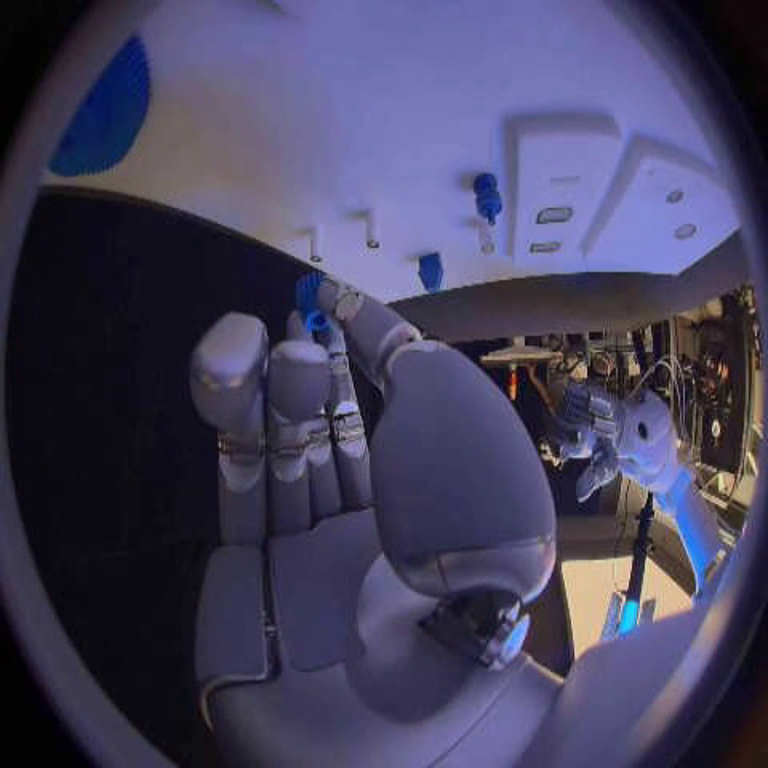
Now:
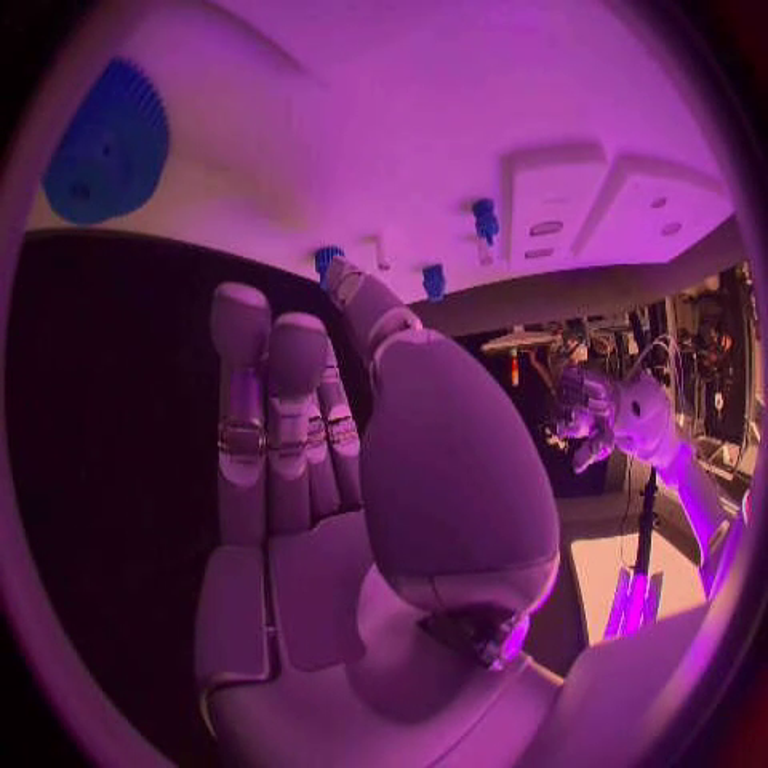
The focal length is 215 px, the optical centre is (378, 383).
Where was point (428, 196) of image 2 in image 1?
[423, 165]
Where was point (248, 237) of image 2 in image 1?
[230, 206]
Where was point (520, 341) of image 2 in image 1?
[519, 355]
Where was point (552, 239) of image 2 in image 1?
[560, 230]
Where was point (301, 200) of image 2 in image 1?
[283, 163]
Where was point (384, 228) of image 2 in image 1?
[376, 203]
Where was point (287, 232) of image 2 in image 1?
[270, 202]
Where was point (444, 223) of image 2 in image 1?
[441, 201]
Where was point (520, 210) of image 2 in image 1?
[526, 189]
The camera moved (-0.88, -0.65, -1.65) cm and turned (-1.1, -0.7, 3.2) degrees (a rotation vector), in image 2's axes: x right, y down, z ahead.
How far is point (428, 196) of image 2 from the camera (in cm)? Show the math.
In image 1: (423, 165)
Lens distortion: too large to triangulate
Estimated depth ≈ 9.7 cm
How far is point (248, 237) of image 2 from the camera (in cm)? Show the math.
In image 1: (230, 206)
Lens distortion: too large to triangulate
Estimated depth ≈ 10.3 cm
